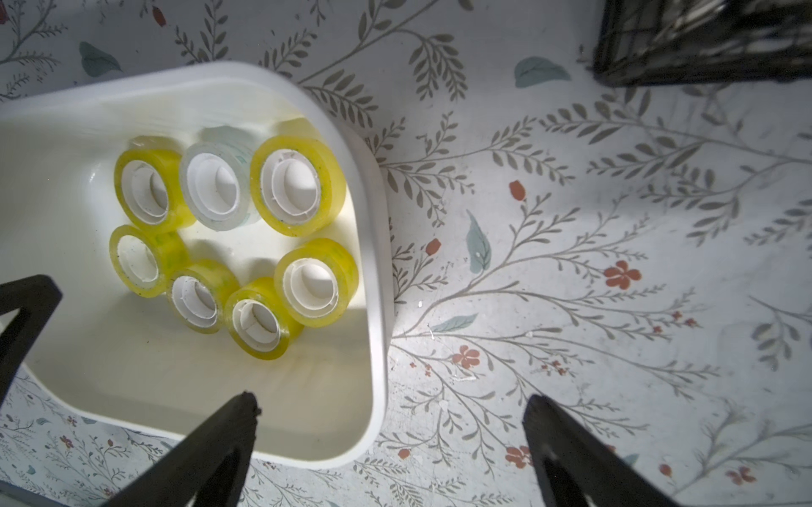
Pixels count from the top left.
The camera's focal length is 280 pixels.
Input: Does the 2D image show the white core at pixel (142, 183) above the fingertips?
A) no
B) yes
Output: B
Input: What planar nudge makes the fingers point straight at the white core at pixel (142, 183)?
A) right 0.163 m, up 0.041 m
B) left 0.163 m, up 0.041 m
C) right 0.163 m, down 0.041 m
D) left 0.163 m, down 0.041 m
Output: B
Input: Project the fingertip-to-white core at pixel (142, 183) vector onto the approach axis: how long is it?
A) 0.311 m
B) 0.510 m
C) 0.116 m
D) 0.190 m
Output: C
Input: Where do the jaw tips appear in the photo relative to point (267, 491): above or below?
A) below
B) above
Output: B
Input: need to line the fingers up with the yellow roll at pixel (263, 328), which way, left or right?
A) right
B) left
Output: B
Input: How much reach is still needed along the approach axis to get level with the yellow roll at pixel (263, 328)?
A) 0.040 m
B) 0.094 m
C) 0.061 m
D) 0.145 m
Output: B
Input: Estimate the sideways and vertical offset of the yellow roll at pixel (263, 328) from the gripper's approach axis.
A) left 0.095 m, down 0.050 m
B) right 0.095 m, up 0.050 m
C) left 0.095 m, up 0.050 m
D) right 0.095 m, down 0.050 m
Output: A
